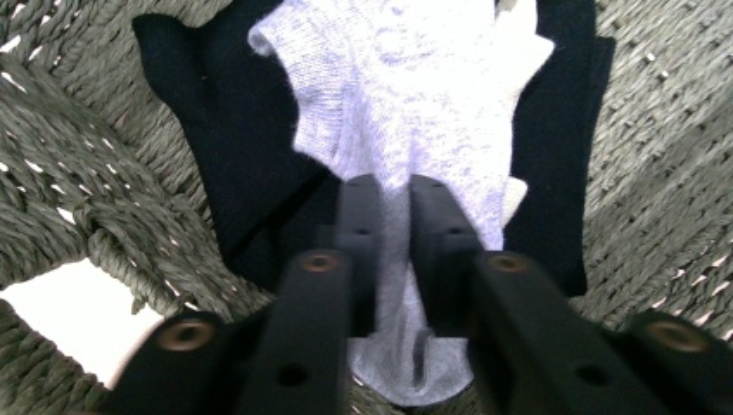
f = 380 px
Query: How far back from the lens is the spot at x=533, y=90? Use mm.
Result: Approximately 142mm.
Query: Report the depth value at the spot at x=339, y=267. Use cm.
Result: Approximately 7.4cm.
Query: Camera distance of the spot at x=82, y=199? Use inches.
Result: Approximately 4.4in.
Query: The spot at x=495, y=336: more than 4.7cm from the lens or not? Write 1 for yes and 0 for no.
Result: 1
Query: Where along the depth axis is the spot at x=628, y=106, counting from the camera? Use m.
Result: Approximately 0.158m.
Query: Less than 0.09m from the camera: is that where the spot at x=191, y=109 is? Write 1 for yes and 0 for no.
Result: 0
